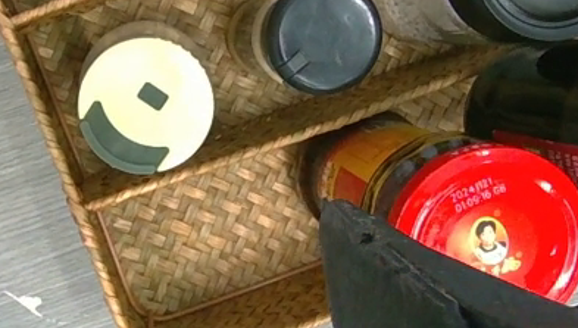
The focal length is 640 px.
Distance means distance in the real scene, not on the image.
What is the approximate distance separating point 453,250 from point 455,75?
3.97 inches

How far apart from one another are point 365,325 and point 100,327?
0.823 ft

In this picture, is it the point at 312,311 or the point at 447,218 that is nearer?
the point at 447,218

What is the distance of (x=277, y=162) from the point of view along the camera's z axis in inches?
13.36

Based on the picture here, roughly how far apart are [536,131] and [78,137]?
203 mm

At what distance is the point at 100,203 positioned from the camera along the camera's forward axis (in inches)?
10.25

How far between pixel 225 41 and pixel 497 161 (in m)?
0.155

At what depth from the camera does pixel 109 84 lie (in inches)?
8.15

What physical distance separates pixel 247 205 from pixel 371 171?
0.114 meters

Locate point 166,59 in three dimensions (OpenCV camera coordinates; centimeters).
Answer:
(-4.1, -3.5, 21.0)

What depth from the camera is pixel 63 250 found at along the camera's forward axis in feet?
1.060

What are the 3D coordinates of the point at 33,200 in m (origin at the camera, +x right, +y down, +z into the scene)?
(-0.133, 0.020, 0.314)

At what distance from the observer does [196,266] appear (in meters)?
0.340

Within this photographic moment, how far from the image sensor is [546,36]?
238 millimetres

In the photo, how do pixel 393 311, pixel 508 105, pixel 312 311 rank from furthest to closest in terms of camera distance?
1. pixel 312 311
2. pixel 508 105
3. pixel 393 311

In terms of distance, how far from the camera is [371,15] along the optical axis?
0.226 metres

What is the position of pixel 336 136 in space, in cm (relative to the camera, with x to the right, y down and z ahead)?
(2.0, -1.3, 30.6)

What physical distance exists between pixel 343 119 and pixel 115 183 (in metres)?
0.104

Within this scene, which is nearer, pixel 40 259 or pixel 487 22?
pixel 487 22

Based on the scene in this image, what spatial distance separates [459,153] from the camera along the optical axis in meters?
0.214

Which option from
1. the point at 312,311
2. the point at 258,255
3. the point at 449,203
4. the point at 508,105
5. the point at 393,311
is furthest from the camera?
the point at 258,255

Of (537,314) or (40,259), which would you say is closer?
(537,314)

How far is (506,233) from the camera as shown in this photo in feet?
0.716
